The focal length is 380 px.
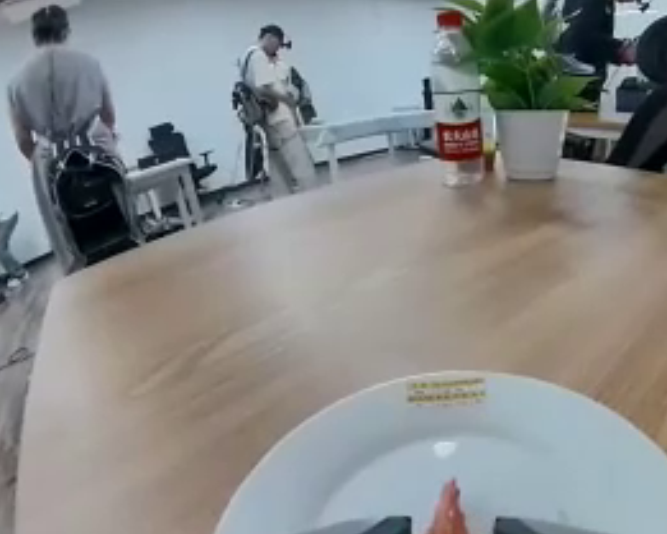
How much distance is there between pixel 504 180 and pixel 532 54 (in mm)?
186

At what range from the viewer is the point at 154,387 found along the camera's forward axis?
0.230 m

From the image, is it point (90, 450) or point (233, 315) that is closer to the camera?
point (90, 450)

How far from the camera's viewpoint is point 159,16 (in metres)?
4.770

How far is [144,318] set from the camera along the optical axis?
331 millimetres

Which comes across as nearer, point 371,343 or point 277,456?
point 277,456

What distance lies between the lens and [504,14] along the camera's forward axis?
43.9cm

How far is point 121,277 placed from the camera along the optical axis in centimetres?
45.9

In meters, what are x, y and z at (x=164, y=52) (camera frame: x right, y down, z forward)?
(-2.272, -2.782, 4.920)

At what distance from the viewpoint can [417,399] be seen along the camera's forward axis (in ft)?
0.515

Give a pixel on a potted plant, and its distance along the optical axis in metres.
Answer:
[520, 88], 0.476 metres

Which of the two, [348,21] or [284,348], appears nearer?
[284,348]

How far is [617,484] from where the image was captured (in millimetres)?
95

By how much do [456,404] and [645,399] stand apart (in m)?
0.091

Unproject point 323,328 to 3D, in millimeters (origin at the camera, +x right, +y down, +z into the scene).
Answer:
(-7, 39, 250)

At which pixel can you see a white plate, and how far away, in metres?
(382, 466), 0.140 metres

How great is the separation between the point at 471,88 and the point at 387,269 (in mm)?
325

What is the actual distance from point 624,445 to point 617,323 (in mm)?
109

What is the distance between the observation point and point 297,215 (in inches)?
21.04

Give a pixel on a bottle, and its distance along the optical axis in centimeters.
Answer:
(453,95), 49.1 centimeters
